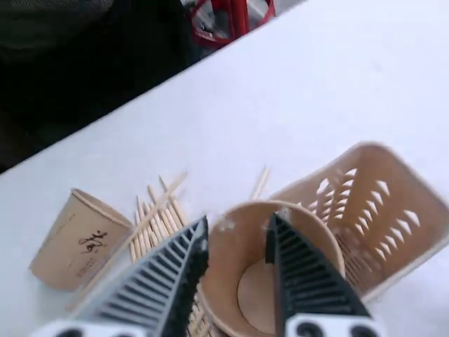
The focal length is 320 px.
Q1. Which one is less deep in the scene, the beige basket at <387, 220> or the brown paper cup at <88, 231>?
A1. The beige basket.

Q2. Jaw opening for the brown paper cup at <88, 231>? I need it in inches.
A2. 2.6 inches.

